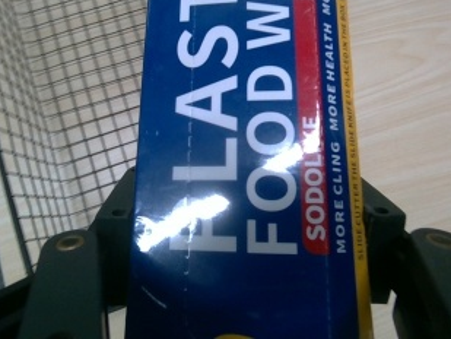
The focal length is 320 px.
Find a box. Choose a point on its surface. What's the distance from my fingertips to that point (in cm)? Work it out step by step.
Where the fingertips would meet: pixel (232, 184), depth: about 11.4 cm
Box: pixel (247, 155), depth: about 7.0 cm
Ahead = object depth - fingertip depth = 7.0 - 11.4 = -4.4 cm
Right of the fingertips: about 0.0 cm
Down from the fingertips: about -0.9 cm
Distance = sqrt(ahead^2 + right^2 + down^2) = sqrt((-4.4)^2 + 0.0^2 + (-0.9)^2) = 4.5 cm
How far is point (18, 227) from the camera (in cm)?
16.8
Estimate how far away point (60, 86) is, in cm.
25.3
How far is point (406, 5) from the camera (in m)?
0.27
